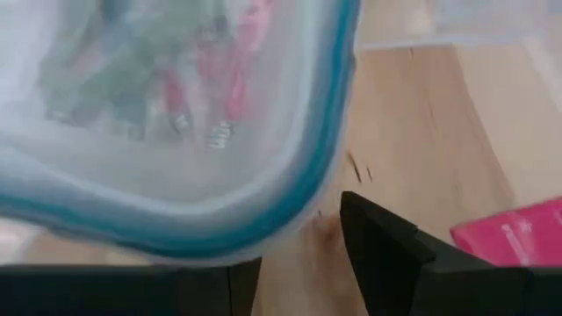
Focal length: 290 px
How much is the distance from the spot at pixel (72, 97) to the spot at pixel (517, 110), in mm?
217 millimeters

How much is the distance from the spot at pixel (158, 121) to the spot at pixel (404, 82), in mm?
122 millimeters

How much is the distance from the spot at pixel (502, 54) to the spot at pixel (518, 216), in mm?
82 millimeters

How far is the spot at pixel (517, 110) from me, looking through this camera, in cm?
13.5 centimeters

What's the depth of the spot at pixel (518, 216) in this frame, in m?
0.118 meters

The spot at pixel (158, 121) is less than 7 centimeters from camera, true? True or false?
false

